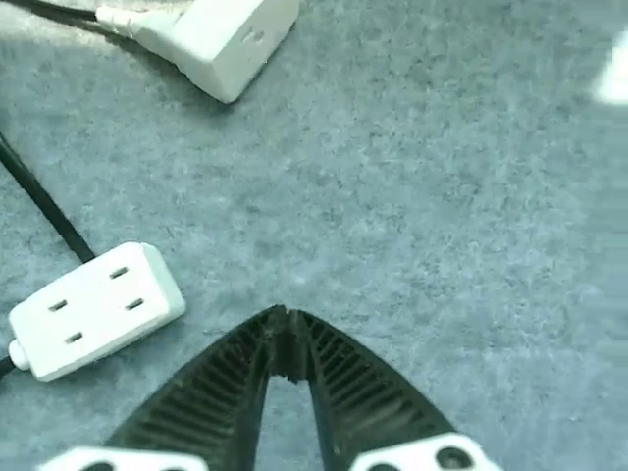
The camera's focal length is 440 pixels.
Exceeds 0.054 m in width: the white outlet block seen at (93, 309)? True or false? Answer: False.
